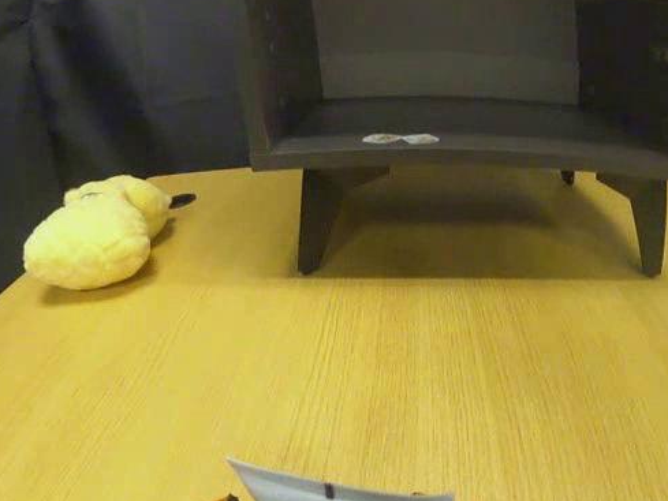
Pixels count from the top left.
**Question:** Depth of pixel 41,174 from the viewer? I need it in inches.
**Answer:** 32.6 in

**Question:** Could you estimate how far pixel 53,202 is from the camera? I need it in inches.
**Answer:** 34.1 in

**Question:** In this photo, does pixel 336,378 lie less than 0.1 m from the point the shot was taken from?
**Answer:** No

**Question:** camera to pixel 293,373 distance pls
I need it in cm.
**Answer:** 26.0 cm

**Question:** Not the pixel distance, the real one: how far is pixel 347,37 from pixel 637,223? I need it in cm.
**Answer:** 39.0 cm

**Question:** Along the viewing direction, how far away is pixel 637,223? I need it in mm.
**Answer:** 320 mm

